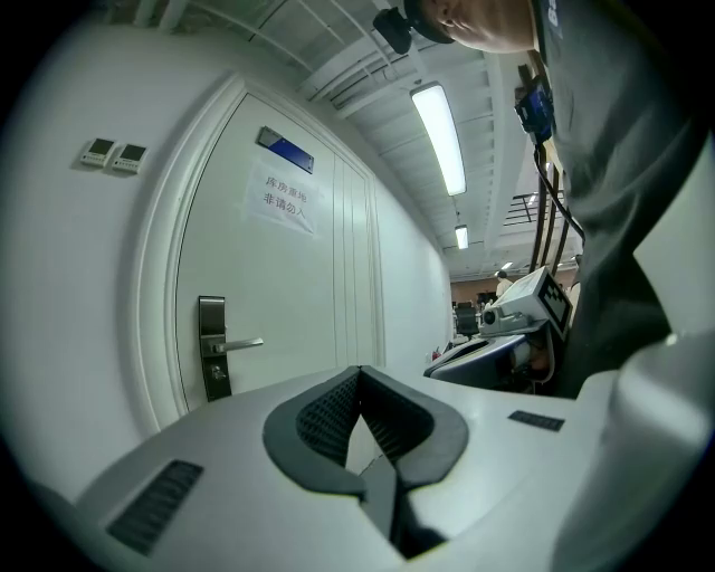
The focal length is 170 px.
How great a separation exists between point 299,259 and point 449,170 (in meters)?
1.50

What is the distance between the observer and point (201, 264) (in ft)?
1.17

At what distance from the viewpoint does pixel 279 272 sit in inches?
21.98

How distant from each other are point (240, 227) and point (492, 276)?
5.47 meters

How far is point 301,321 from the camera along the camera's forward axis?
610mm

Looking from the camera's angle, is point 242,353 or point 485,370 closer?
point 485,370

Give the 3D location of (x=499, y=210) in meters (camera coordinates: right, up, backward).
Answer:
(2.107, 1.123, -1.951)

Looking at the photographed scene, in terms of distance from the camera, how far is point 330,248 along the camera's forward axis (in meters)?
0.77

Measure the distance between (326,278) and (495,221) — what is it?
308.4 centimetres

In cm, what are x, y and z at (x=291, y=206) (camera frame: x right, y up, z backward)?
(-26.7, 31.8, -60.9)

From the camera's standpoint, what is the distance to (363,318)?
0.93 m

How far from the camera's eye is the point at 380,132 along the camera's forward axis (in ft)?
3.88

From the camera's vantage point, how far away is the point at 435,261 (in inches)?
114.64

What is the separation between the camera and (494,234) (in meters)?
2.72

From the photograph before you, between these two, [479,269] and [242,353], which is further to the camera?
[479,269]

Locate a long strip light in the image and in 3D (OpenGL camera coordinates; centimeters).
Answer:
[439,136], at (58.1, 106.8, -90.2)

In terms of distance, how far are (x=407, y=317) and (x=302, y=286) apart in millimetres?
1133

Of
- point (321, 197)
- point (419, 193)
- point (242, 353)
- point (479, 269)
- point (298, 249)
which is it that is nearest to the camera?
point (242, 353)
